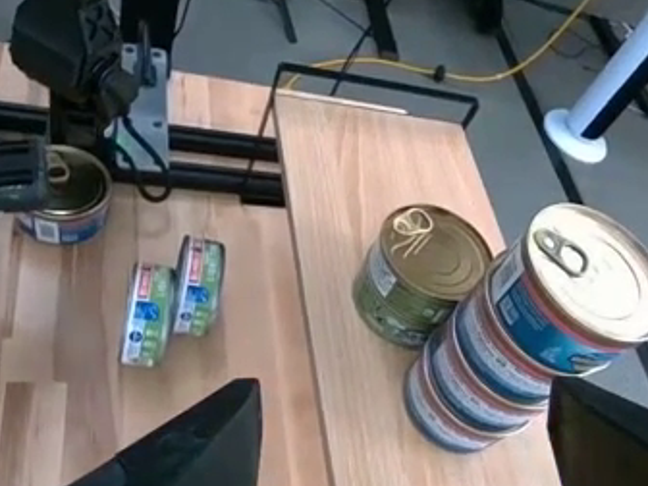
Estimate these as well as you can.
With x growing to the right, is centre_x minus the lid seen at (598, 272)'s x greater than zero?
No.
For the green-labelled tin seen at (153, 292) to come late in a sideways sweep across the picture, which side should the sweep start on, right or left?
Right.
